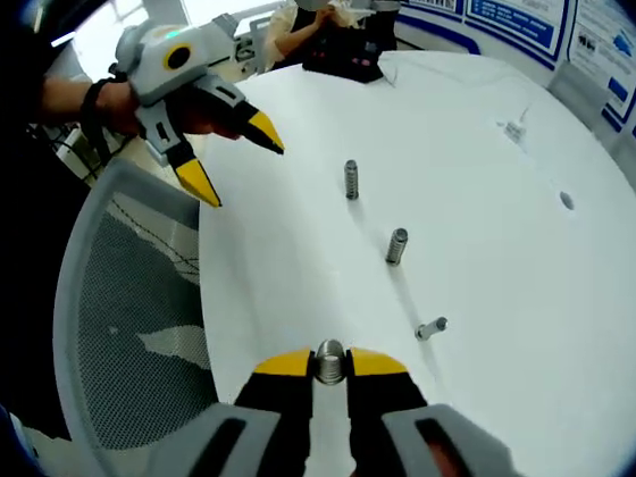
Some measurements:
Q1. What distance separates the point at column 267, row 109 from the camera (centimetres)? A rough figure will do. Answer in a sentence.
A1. The camera is separated from the point at column 267, row 109 by 45cm.

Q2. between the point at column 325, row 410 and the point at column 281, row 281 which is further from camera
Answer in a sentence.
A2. Between the point at column 325, row 410 and the point at column 281, row 281, the greater distance from the camera belongs to the point at column 281, row 281.

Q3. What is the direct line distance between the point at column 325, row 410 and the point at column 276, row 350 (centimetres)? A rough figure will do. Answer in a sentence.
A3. The straight-line distance between the point at column 325, row 410 and the point at column 276, row 350 is 8cm.

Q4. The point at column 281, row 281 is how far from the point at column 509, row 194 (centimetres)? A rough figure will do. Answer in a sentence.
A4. In the real scene, the point at column 509, row 194 and the point at column 281, row 281 are separated by 34cm, point to point.

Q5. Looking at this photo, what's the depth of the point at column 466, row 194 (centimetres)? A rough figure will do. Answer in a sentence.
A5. The estimated depth of the point at column 466, row 194 from the camera is 28cm.

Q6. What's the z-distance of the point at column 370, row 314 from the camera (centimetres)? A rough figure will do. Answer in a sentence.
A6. Seen from the camera, the point at column 370, row 314 lies at a depth of 23cm.

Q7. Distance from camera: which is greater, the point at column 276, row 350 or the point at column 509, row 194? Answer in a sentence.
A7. Comparing how far the point at column 276, row 350 and the point at column 509, row 194 are from the camera, the farther is the point at column 509, row 194.

